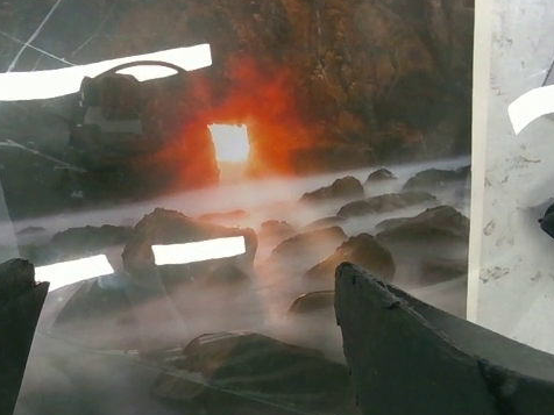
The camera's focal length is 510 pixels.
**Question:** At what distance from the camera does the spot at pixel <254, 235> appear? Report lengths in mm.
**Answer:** 295mm

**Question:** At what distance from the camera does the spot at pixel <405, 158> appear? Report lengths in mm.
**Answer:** 316mm

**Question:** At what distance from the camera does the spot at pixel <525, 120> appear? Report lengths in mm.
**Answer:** 340mm

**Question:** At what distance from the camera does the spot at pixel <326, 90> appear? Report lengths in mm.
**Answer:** 290mm

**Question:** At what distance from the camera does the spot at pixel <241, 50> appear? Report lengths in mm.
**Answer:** 270mm

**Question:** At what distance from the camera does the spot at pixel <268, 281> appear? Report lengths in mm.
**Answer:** 304mm

